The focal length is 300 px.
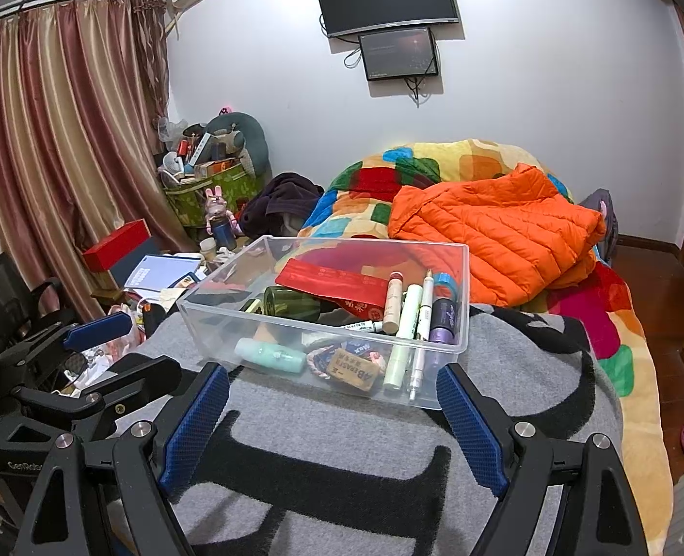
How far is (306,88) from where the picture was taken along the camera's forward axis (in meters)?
1.56

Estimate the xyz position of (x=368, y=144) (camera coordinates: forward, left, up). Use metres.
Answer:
(1.678, -0.162, 0.803)

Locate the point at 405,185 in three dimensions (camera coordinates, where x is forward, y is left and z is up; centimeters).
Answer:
(84.1, -18.8, 27.3)

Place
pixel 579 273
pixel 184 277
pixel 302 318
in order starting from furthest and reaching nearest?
pixel 184 277, pixel 579 273, pixel 302 318

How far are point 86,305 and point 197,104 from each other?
1595 millimetres

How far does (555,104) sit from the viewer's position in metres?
1.13

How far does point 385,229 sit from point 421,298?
0.47m

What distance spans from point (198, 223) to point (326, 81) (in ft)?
4.04

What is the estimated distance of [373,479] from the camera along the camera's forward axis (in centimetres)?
16.7

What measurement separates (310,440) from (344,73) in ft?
5.97

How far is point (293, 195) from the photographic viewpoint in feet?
3.48

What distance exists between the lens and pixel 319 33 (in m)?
1.33

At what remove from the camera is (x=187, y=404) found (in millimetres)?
79

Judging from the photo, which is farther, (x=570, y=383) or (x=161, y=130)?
(x=161, y=130)

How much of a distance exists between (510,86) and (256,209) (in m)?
1.48

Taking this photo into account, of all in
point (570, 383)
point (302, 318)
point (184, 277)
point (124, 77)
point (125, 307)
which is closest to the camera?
point (570, 383)

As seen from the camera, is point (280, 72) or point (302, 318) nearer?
point (302, 318)

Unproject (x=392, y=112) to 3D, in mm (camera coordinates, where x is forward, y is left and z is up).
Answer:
(1522, -300, 955)

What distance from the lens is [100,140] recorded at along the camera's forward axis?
1.24 m

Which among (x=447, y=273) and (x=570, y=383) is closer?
(x=570, y=383)

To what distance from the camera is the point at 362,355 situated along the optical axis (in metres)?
0.20

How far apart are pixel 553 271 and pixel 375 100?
1.49m

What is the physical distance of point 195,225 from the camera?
6.082ft
